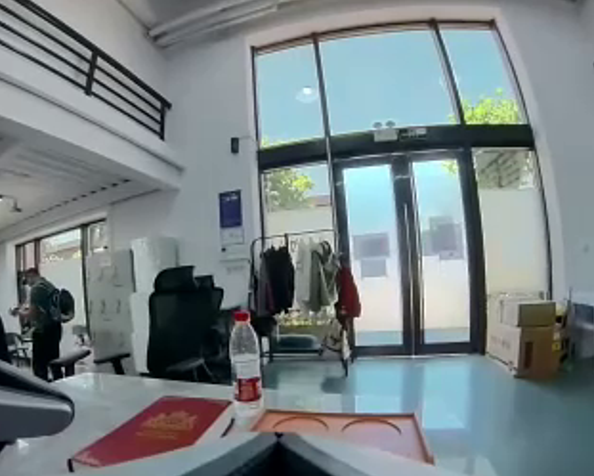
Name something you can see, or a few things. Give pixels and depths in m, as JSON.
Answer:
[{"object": "container", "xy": [346, 427], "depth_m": 0.354}]

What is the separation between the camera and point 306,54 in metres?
3.914

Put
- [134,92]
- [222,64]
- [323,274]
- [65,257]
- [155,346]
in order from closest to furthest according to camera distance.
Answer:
[155,346]
[323,274]
[134,92]
[222,64]
[65,257]

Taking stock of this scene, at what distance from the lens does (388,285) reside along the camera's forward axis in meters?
3.283

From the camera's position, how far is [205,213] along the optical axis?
359.7 centimetres

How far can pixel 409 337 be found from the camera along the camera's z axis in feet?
10.270

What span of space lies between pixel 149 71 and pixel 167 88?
385 mm

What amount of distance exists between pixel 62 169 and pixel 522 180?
5665mm

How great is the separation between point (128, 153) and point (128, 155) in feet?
0.080

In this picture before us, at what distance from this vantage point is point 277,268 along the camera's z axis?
3084 millimetres

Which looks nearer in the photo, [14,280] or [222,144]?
[222,144]

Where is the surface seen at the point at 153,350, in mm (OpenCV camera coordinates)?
(-922, 698, 1624)

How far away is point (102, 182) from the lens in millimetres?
3749

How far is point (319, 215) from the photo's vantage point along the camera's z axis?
11.704 ft

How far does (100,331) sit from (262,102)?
153.19 inches

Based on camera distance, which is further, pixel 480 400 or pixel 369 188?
pixel 369 188

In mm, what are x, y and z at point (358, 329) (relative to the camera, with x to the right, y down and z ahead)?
(741, 1078, 3285)

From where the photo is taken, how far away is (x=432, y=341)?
10.106 ft
